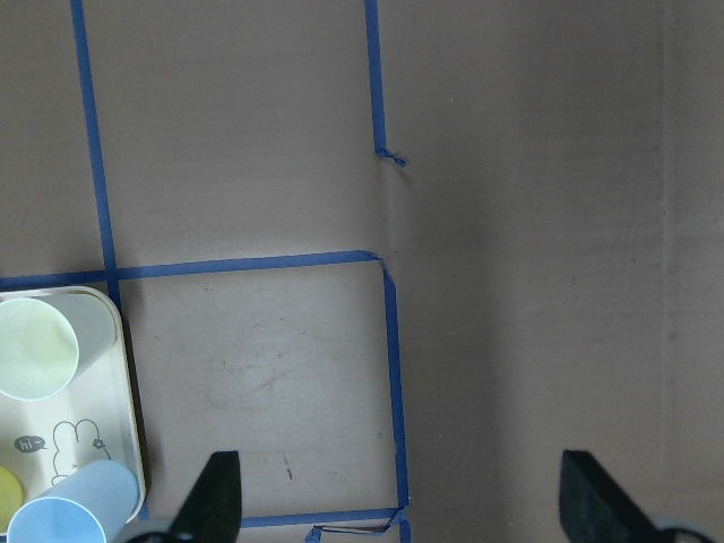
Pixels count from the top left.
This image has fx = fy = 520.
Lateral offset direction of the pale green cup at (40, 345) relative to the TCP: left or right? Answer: left
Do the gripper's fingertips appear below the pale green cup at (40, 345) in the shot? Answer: yes
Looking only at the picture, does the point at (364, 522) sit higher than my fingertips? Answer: no
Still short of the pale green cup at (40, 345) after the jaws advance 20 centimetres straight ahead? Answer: yes
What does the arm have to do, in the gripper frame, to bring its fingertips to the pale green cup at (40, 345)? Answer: left: 30.1 centimetres, down: 4.0 centimetres, forward: 29.6 centimetres
